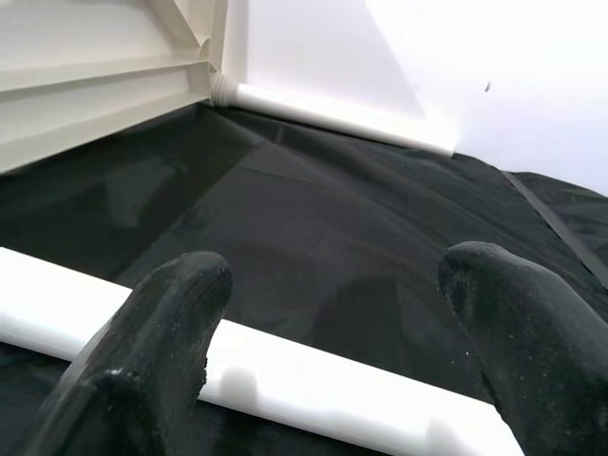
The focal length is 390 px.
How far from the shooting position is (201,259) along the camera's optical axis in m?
0.091

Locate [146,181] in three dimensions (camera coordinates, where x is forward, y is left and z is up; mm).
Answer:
(311, 126, 33)

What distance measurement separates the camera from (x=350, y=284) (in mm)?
228

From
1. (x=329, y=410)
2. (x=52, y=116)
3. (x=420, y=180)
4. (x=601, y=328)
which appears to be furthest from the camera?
(x=420, y=180)

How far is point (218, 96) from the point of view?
56.4cm

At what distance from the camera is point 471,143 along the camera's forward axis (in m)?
0.554

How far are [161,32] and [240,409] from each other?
435mm

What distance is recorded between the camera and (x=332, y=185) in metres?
0.368

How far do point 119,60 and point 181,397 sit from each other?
1.310ft

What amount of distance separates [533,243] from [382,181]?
0.155 metres

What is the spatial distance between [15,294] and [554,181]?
61.6 cm

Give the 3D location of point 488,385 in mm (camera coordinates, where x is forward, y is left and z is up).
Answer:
(85, -41, -36)

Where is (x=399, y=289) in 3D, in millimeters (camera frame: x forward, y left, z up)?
(233, -58, -40)

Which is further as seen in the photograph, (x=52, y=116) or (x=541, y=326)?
(x=52, y=116)

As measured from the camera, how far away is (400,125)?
566 mm

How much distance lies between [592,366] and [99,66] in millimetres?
410

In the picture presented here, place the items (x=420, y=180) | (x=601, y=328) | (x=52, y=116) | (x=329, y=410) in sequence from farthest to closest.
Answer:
(x=420, y=180), (x=52, y=116), (x=329, y=410), (x=601, y=328)

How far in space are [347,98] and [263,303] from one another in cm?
44.3

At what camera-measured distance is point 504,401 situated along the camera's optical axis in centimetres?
7.7

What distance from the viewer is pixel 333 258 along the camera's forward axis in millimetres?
251

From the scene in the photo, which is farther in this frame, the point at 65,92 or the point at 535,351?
the point at 65,92

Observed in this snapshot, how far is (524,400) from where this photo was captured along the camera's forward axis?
6.9 centimetres

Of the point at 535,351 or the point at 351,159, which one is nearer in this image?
the point at 535,351
